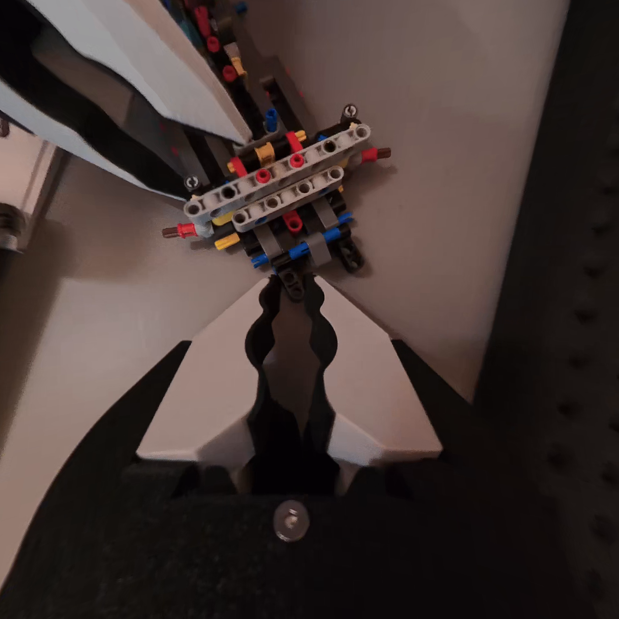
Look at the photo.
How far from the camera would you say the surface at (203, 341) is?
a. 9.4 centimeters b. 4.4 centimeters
a. 9.4 centimeters
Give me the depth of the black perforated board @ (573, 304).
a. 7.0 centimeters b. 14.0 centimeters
b. 14.0 centimeters
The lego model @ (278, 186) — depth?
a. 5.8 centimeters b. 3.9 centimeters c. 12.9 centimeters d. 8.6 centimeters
c. 12.9 centimeters
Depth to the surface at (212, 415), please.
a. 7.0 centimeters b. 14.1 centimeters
a. 7.0 centimeters
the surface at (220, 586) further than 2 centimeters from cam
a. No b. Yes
b. Yes
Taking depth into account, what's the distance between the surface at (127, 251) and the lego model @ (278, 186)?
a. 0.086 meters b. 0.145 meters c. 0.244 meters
a. 0.086 meters
